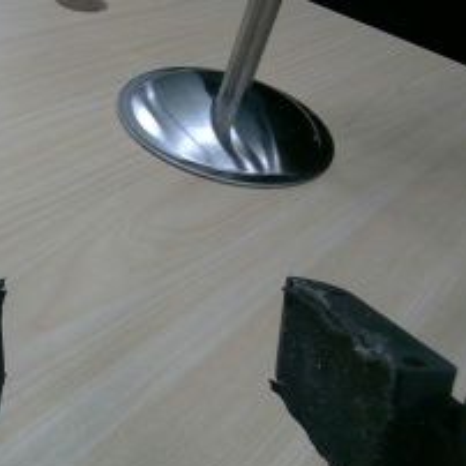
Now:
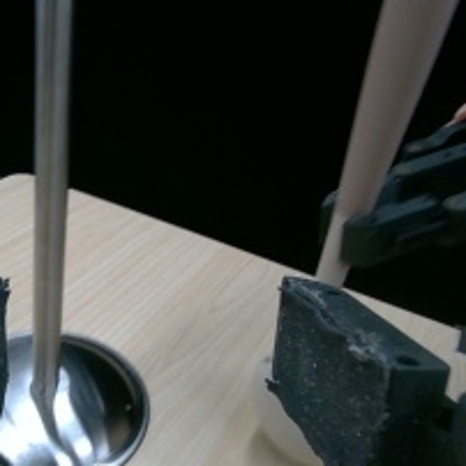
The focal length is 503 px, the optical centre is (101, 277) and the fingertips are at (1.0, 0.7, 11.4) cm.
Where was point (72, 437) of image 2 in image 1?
[247, 149]
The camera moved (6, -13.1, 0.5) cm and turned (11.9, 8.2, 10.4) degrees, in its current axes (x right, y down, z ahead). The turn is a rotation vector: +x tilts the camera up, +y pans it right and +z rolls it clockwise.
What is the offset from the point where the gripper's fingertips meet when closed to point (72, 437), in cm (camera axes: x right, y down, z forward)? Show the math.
In image 1: (247, 149)
Lens distortion: small
Corrected for the turn = (247, 149) rotated by (-11.9, -8.2, -10.4) degrees = (154, 241)
Shift in y = 241 − 437 = -196 px
Pixels from centre = 241 − 277 = -36 px
Depth = (focal length × move down − pixels from centre × move ahead) / shift = (503 × (-13.1) − (-36) × 0.5) / (-196) = (-6589.3 − (-18)) / (-196) = -6571.3 / (-196) = 33.5 cm
Right of the camera = (x − centre x) × depth / focal length = (72 − 101) × 33.5 / 503 = -1.9 cm
Down from the camera = (y − centre y) × depth / focal length = (437 − 277) × 33.5 / 503 = 10.7 cm
From the fingertips = (right, down, depth) − fingertips = (-1.9, 10.7, 33.5) − (1.0, 0.7, 11.4) = (-2.9, 10.0, 22.1) cm
Is that point where the fingertips would close? no
